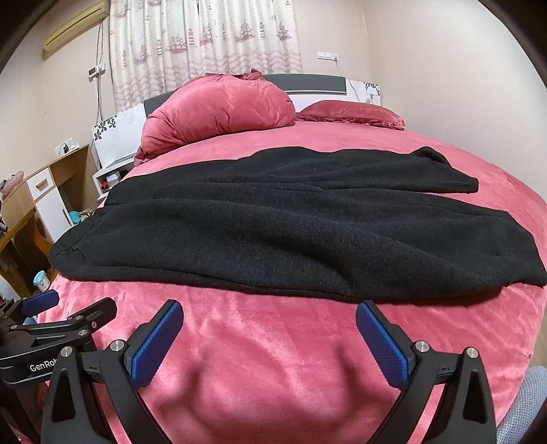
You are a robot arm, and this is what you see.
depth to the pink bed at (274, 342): 15 centimeters
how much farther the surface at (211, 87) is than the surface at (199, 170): 45 centimeters
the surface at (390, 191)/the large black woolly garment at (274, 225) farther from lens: The surface at (390, 191)
